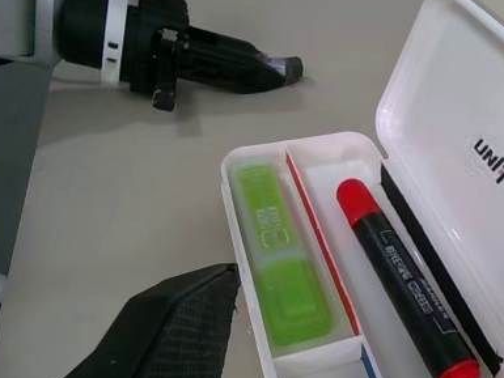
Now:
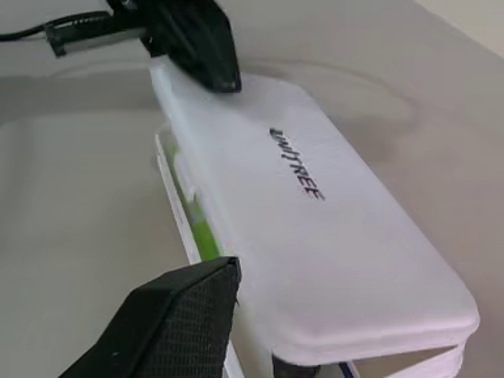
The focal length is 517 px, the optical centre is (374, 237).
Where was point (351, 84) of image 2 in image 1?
hidden
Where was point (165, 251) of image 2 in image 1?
hidden
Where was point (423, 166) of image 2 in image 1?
hidden
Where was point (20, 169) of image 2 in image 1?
[91, 191]
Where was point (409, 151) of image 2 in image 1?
hidden
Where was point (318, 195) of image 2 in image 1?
moved
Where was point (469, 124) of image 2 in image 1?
out of view
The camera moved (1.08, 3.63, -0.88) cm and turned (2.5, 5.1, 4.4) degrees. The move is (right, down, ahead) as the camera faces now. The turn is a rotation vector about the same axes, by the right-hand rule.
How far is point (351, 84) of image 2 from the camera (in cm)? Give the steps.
Match in image 1: hidden, so can't triangulate
Depth ≈ 37.9 cm
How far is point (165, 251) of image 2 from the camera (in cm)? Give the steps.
Match in image 1: hidden, so can't triangulate
Depth ≈ 23.6 cm
